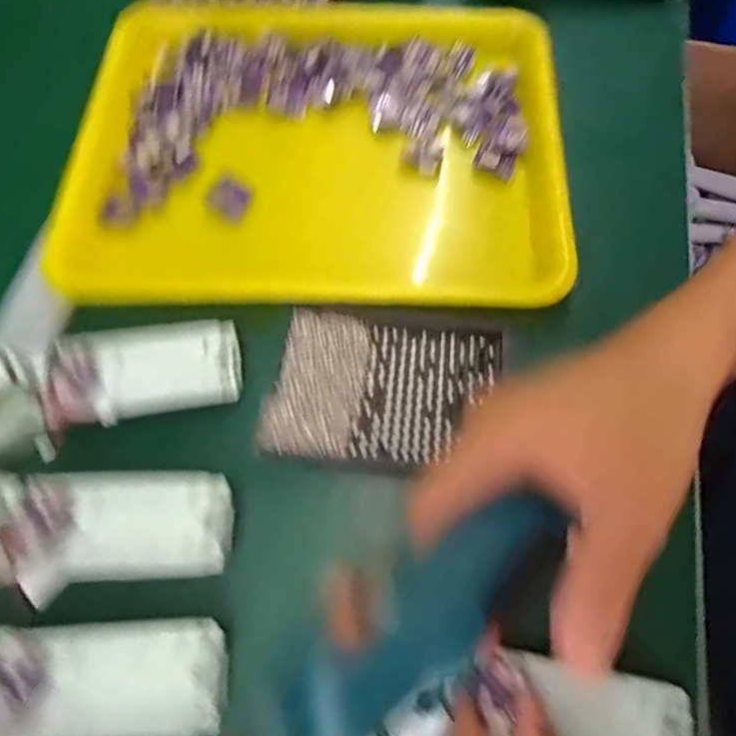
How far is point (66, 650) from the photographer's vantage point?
0.969 ft

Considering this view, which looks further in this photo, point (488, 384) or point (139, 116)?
point (139, 116)

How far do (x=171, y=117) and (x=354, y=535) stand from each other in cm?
31.0

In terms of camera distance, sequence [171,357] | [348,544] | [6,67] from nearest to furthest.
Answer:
[171,357]
[348,544]
[6,67]

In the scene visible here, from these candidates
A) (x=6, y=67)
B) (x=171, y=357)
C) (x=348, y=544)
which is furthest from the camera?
(x=6, y=67)

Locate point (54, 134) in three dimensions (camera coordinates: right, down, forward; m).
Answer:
(-0.539, -0.407, 0.959)

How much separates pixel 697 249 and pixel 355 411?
95.1cm

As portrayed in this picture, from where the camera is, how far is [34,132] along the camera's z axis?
37.08 inches

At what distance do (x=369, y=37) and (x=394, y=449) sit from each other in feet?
1.06

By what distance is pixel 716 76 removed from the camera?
0.80m

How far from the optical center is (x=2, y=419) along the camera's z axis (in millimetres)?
319

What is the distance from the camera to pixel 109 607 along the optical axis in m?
0.29

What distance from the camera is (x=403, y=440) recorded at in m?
0.33

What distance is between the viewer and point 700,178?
96.2 cm

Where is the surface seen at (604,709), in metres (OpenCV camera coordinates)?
(0.119, 0.168, 0.299)

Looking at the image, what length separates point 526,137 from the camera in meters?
0.38

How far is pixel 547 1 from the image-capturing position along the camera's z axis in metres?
0.44

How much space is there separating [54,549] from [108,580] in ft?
0.11

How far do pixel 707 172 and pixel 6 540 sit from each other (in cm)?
111.7

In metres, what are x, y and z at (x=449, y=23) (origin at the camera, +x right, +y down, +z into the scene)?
(0.064, -0.268, 0.405)

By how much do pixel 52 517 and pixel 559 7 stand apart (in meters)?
0.52

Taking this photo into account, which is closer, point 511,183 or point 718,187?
point 511,183

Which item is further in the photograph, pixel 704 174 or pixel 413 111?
pixel 704 174
